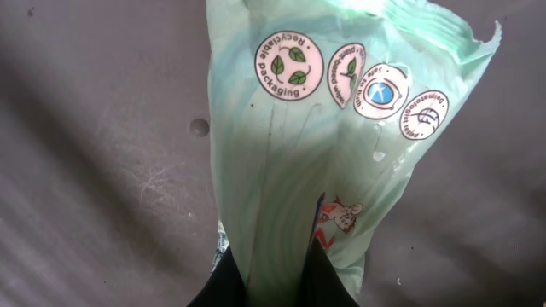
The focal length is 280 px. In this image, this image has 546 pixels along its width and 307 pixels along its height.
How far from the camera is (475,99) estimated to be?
0.095 m

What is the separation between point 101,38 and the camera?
0.086 metres

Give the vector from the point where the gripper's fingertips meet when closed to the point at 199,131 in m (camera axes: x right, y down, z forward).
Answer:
(-0.025, -0.042, 0.001)

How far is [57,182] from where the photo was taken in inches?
3.97

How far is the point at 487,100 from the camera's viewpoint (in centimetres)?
9.6

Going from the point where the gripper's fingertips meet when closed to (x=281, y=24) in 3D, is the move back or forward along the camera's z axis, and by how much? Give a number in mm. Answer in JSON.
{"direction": "back", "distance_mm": 23}

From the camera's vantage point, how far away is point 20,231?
107 millimetres

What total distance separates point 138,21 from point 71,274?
0.340 feet

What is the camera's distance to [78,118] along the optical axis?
0.307 feet

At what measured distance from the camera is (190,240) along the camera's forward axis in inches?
4.29

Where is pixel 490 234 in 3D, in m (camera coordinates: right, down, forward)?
(0.090, 0.033, 0.114)

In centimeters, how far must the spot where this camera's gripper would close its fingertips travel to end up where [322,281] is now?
3.4

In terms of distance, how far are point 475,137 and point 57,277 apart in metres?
0.174

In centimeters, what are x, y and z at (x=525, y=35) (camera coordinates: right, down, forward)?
(8.1, -3.8, 8.9)

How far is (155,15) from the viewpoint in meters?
0.085

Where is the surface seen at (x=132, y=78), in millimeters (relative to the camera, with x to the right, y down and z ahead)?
(-46, -25, 90)

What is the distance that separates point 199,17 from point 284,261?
7.5cm

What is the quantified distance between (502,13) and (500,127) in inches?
1.52

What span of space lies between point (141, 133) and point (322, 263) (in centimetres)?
7.3

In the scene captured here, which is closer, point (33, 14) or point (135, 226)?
point (33, 14)

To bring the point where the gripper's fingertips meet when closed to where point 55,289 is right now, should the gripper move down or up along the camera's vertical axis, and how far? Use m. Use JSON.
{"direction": "down", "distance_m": 0.023}

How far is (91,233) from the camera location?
0.352 ft

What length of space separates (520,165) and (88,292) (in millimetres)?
181
